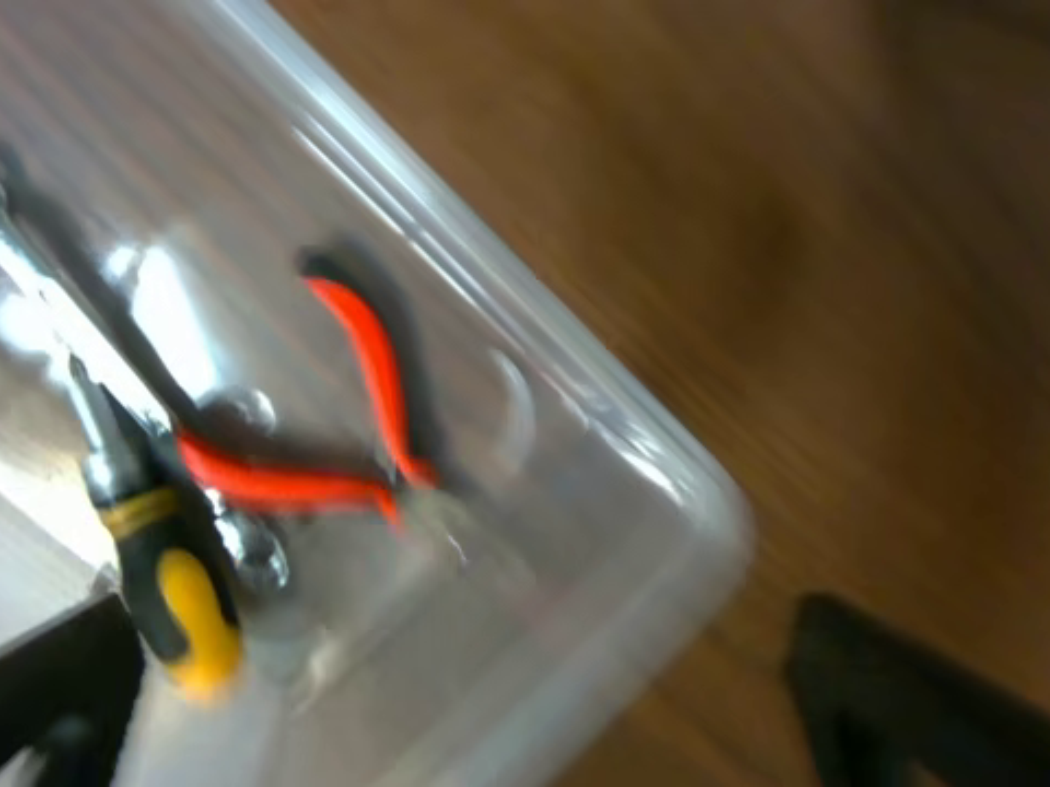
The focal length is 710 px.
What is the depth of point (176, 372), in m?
0.24
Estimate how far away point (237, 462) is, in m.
0.24
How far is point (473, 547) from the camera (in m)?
0.26
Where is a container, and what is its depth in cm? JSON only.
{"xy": [453, 659], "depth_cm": 26.8}
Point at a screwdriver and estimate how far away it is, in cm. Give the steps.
Pixel: (167, 549)
Opposite edges: (111, 397), (213, 692)
Size in the image = √((213 − 111)² + (692 − 397)²) = 312 px
True size ≈ 10.3 cm
Distance = focal length × true size / size in the image = 710 × 10.3 / 312 = 23.4 cm
